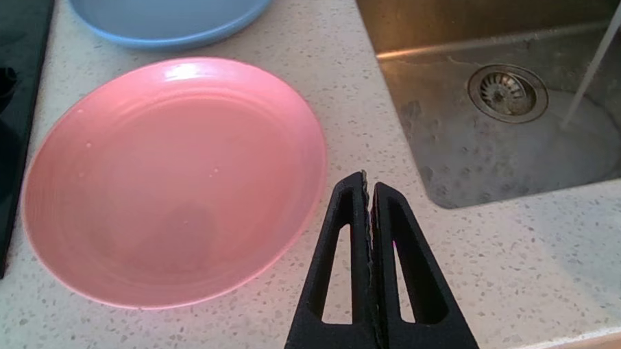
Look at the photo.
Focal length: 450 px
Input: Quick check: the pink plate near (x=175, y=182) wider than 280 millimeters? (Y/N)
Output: N
